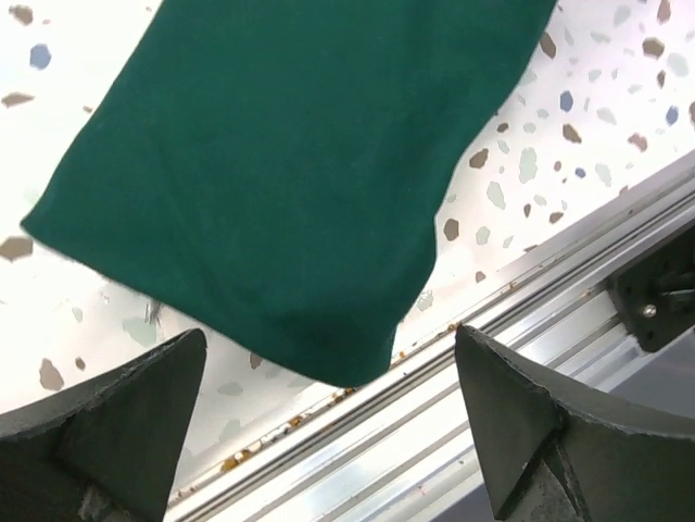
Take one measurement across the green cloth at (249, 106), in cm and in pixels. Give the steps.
Physical size ≈ 17.8 cm
Endpoints: (134, 53), (443, 195)
Apparent size = √((443 − 134)² + (195 − 53)²) = 340 px
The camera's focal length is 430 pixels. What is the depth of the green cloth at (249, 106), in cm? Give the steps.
Depth = focal length × physical size ÷ apparent size = 430 × 17.8 ÷ 340 = 22.5 cm
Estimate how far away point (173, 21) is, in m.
0.22
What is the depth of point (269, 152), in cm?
22.4
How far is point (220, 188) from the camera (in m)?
0.22
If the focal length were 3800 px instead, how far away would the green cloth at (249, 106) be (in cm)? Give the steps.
Depth = focal length × physical size ÷ apparent size = 3800 × 17.8 ÷ 340 = 198.9 cm
